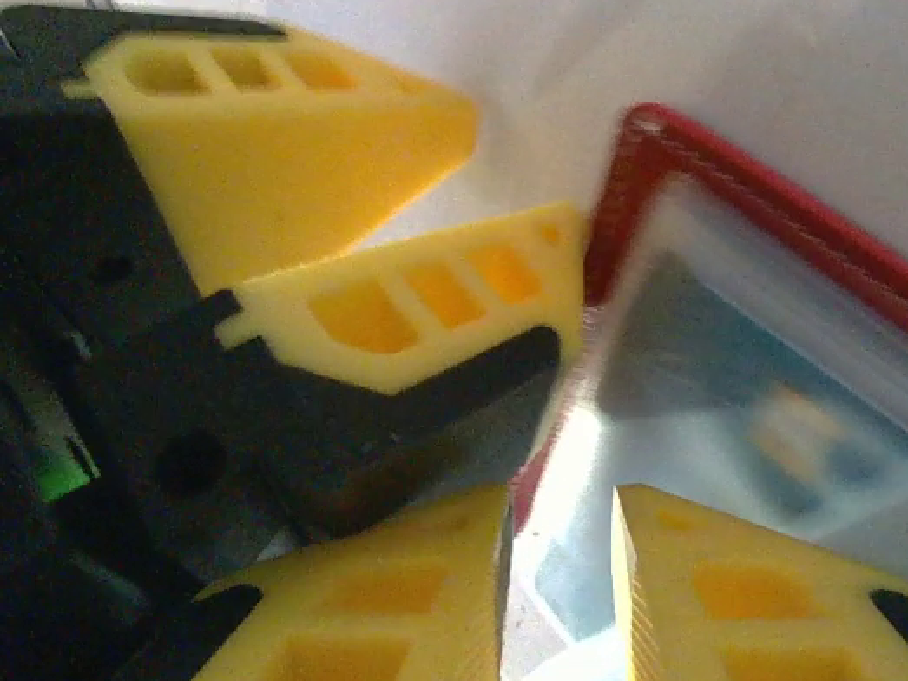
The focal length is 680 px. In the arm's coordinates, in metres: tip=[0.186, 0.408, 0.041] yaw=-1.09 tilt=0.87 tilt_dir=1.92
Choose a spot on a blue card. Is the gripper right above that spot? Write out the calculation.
Blue card: pixel (764, 409)
Going straight down, the gripper lands at: (685, 441)
Gap right in the image ≈ 0.013 m
Gap up in the image ≈ 0.012 m
Image right, in the arm's axes = (cos(yaw), sin(yaw)) = (cos(-1.09), sin(-1.09)) = (0.462, -0.887)
Image up, in the arm's axes = (-sin(yaw), cos(yaw)) = (0.887, 0.462)
Move = gap right × image right + gap up × image up = 0.013 × (0.462, -0.887) + 0.012 × (0.887, 0.462) = (0.017, -0.006) m
Goal = tip + move = (0.186, 0.408) + (0.017, -0.006) = (0.203, 0.402) m
Length of the move = √(0.017² + (-0.006)²) = 0.018 m
Lined up (within 0.02 m)? 0.018 < 0.02, so yes
